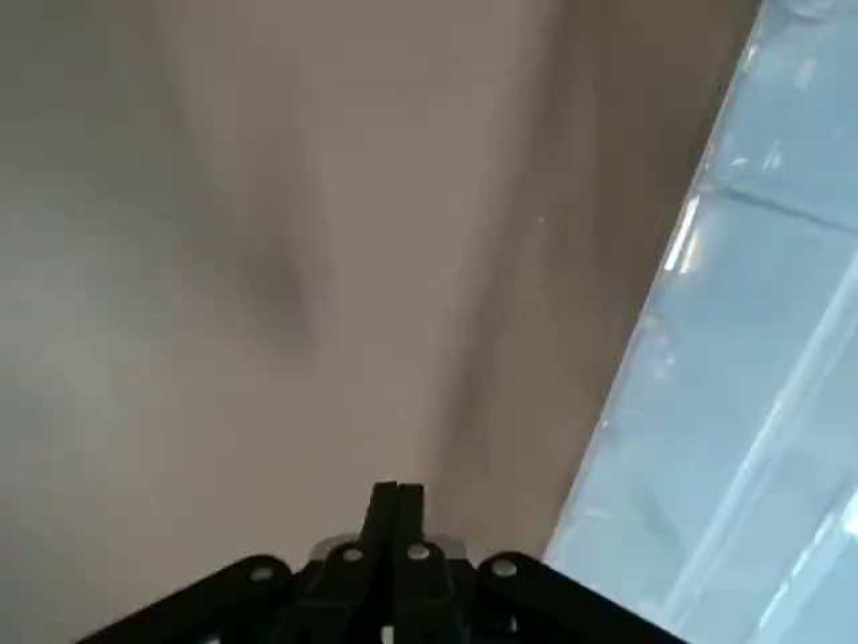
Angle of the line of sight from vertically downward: 24 degrees
